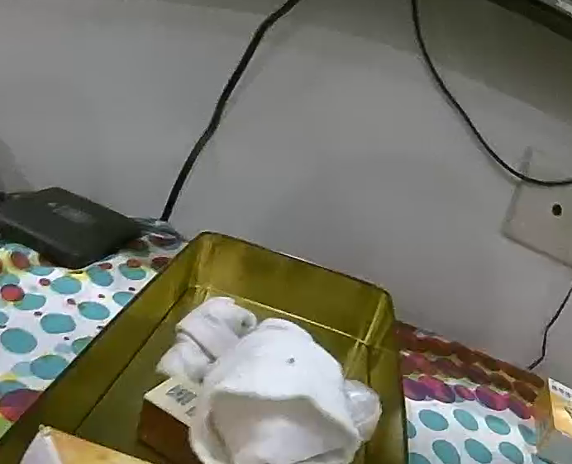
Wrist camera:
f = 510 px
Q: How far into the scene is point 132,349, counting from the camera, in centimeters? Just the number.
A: 28.1
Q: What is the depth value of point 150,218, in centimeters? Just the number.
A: 48.9
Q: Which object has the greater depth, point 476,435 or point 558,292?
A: point 558,292
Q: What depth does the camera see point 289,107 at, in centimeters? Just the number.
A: 44.7
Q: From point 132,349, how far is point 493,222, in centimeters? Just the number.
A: 34.2
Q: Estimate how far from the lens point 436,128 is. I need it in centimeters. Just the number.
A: 43.5
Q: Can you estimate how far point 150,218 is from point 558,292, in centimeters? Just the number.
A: 41.3
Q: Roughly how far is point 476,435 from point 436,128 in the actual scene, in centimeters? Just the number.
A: 25.2
